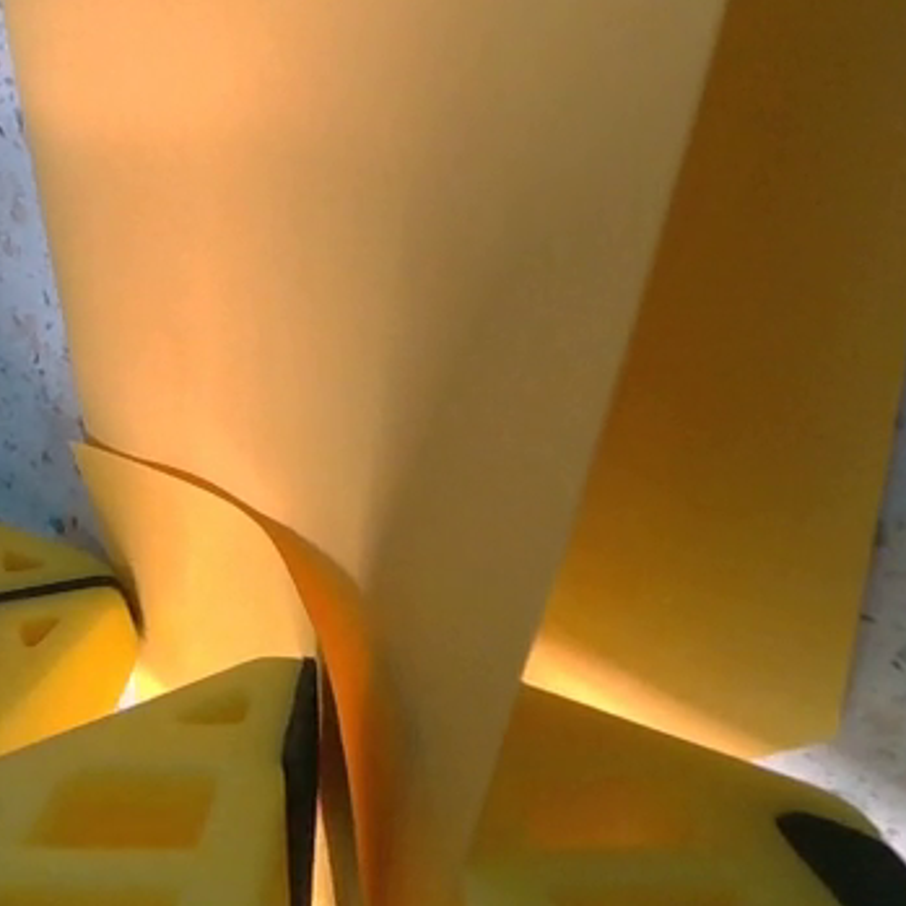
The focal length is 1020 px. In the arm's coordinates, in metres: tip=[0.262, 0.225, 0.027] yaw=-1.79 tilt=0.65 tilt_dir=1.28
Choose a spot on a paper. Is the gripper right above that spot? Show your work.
Paper: at (364, 86)
Spot straight below the gripper: (356, 707)
Gap right in the image ~ -0.010 m
Gap up in the image ~ 0.053 m
Image right, in the arm's axes = (cos(yaw), sin(yaw)) = (cos(-1.79), sin(-1.79)) = (-0.217, -0.976)
Image up, in the arm's axes = (-sin(yaw), cos(yaw)) = (0.976, -0.217)
Move = gap right * image right + gap up * image up = -0.010 * (-0.217, -0.976) + 0.053 * (0.976, -0.217) = (0.054, -0.002) m
Target = tip + move = (0.262, 0.225) + (0.054, -0.002) = (0.316, 0.223) m
Length of the move = sqrt(0.054**2 + (-0.002)**2) = 0.054 m
Lined up (within 0.02 m)? 0.054 >= 0.02, so no
